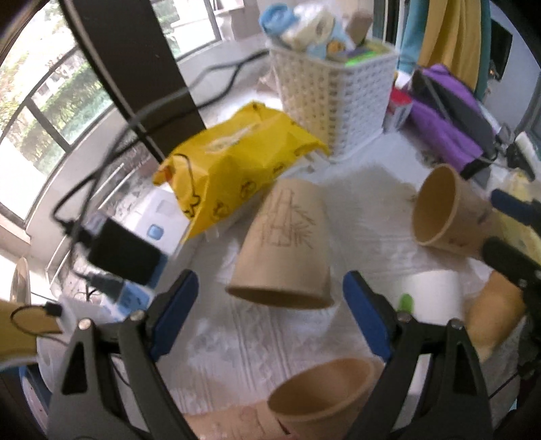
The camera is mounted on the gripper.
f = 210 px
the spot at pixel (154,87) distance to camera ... 14.9 centimetres.
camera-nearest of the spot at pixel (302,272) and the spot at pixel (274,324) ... The spot at pixel (302,272).
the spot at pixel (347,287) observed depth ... 10.7 centimetres.
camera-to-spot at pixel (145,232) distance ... 18.3 centimetres.
